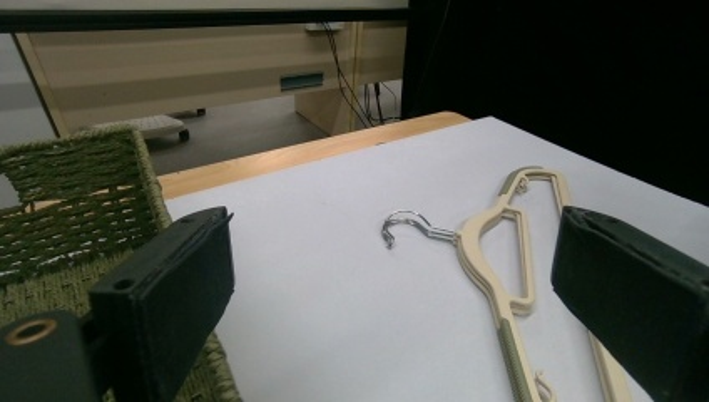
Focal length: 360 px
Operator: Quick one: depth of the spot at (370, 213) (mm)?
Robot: Its depth is about 428 millimetres.
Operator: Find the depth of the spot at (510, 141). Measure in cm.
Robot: It's about 63.0 centimetres away.
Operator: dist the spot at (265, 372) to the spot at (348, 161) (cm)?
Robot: Approximately 33.0 centimetres.
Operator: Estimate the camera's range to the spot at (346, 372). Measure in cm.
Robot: It's about 26.4 centimetres away.
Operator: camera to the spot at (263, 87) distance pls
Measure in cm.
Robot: Depth: 152.4 centimetres.
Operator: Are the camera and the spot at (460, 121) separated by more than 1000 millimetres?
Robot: no
